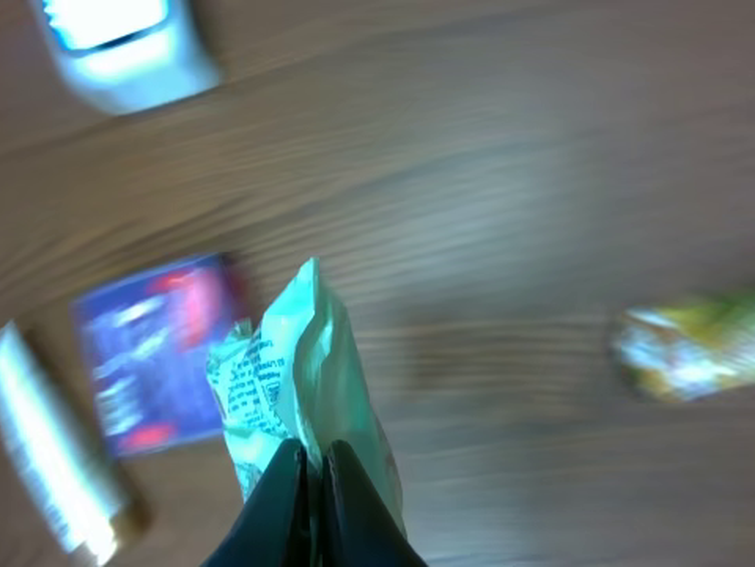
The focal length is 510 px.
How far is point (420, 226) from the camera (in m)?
0.369
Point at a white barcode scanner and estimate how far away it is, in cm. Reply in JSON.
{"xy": [132, 60], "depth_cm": 37.4}
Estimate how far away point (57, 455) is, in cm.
41.2
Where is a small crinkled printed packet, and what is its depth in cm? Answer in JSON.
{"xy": [708, 345], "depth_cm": 28.8}
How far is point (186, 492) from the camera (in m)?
0.424
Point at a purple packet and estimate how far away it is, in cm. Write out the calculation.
Position in the image: (153, 317)
Edges: (148, 271), (188, 441)
Apparent size = √((188 − 148)² + (441 − 271)²) = 175 px
Real size ≈ 12.6 cm
Distance = focal length × real size / apparent size = 510 × 12.6 / 175 = 36.7 cm
